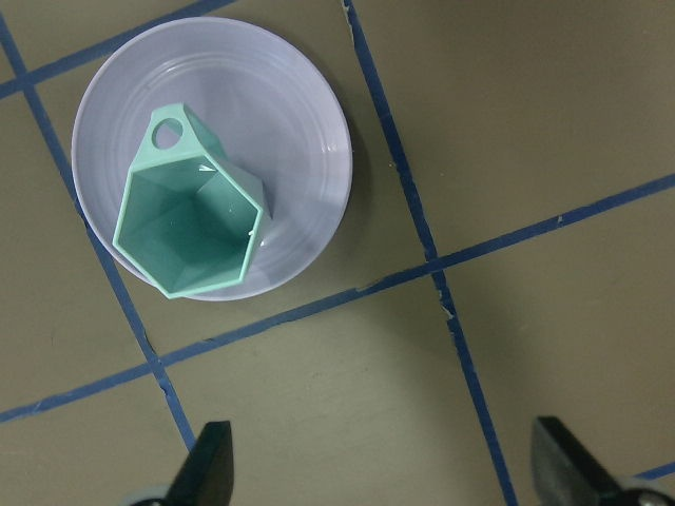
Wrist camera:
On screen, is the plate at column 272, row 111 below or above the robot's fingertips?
The plate at column 272, row 111 appears above the robot's fingertips in the 2D image.
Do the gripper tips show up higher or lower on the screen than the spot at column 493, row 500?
The gripper tips are higher in the photo.
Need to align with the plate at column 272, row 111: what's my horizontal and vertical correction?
I'd say 6.5 cm to the left and 14.1 cm up.
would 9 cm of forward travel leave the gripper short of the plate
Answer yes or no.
yes
